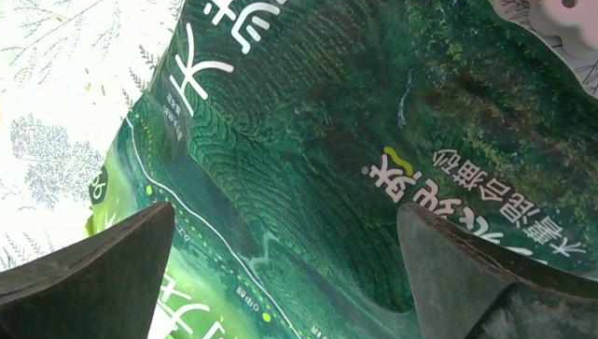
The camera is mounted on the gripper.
farther target (pixel (492, 303), the glossy green bag @ (336, 101)) ... glossy green bag @ (336, 101)
farther target (pixel (73, 168), pixel (274, 72)) ... pixel (73, 168)
farther target (pixel (475, 34), pixel (466, 272)) ... pixel (475, 34)
dist pixel (475, 34) to the glossy green bag @ (336, 101) (cm) ... 6
pixel (577, 85) depth (cm) ... 15
true distance pixel (274, 72) to pixel (466, 272) (cm) ... 10
estimated depth of pixel (400, 98) (cm) ... 16
real distance pixel (577, 85) to pixel (73, 168) (cm) ... 35
